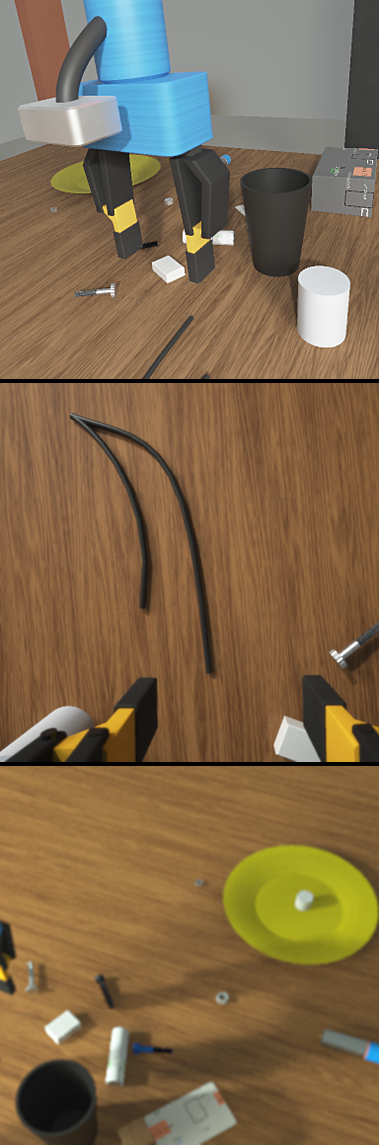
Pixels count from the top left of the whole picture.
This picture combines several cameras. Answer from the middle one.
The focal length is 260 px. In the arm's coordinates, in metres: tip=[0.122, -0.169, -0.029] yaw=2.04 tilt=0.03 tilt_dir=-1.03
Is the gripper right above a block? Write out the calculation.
Block: at (294, 742)
Where the gripper would land: (231, 658)
Offset right in the image ≈ 0.044 m
Offset up in the image ≈ -0.056 m
Image right, in the arm's axes = (cos(yaw), sin(yaw)) = (cos(2.04), sin(2.04)) = (-0.452, 0.892)
Image up, in the arm's axes = (-sin(yaw), cos(yaw)) = (-0.892, -0.452)
Move = offset right × image right + offset up × image up = 0.044 × (-0.452, 0.892) + (-0.056) × (-0.892, -0.452) = (0.030, 0.065) m
Goal = tip + move = (0.122, -0.169) + (0.030, 0.065) = (0.152, -0.104) m
Length of the move = √(0.030² + 0.065²) = 0.072 m
Lined up (within 0.02 m)? 0.072 ≥ 0.02, so no
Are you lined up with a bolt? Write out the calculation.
Bolt: at (356, 644)
Where the gripper would land: (231, 658)
Offset right in the image ≈ 0.088 m
Offset up in the image ≈ 0.012 m
Image right, in the arm's axes = (cos(yaw), sin(yaw)) = (cos(2.04), sin(2.04)) = (-0.452, 0.892)
Image up, in the arm's axes = (-sin(yaw), cos(yaw)) = (-0.892, -0.452)
Move = offset right × image right + offset up × image up = 0.088 × (-0.452, 0.892) + 0.012 × (-0.892, -0.452) = (-0.050, 0.073) m
Goal = tip + move = (0.122, -0.169) + (-0.050, 0.073) = (0.072, -0.096) m
Length of the move = √((-0.050)² + 0.073²) = 0.088 m
Lined up (within 0.02 m)? 0.088 ≥ 0.02, so no
